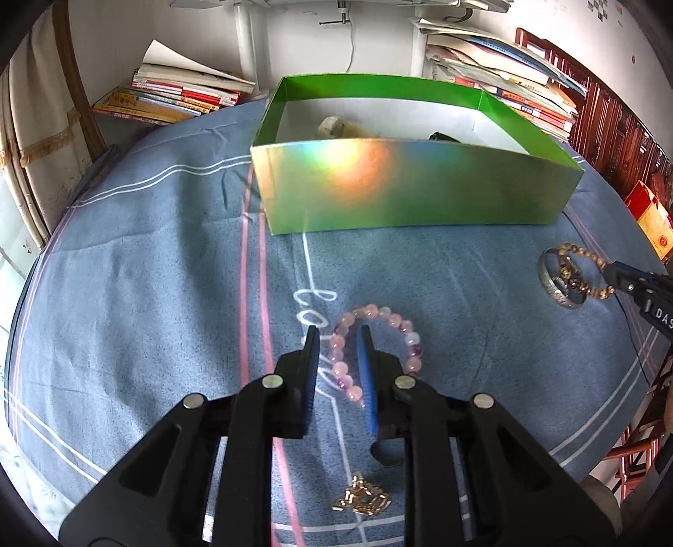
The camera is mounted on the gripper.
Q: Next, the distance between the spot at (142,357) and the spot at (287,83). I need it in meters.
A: 0.315 m.
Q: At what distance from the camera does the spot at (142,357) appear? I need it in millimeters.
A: 128 mm.
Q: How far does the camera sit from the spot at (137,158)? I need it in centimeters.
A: 30.0 cm.
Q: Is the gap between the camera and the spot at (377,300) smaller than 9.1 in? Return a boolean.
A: True
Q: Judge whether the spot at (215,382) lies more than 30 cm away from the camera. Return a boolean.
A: False
